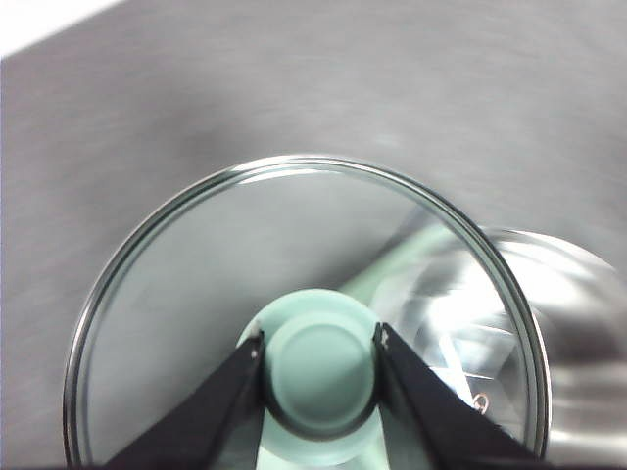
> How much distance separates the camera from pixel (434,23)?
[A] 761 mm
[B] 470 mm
[B] 470 mm
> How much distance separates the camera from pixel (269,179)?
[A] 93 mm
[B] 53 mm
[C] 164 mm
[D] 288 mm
[C] 164 mm
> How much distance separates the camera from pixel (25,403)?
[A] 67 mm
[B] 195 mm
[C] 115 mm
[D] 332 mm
[D] 332 mm
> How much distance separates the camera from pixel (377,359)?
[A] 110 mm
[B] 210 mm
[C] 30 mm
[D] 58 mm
[A] 110 mm
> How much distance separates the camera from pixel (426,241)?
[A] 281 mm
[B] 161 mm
[B] 161 mm
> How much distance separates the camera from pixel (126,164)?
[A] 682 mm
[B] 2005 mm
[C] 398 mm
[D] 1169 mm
[C] 398 mm
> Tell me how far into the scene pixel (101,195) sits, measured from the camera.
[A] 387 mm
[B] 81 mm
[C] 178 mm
[A] 387 mm
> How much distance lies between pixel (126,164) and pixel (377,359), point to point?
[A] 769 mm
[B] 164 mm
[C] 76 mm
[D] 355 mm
[D] 355 mm
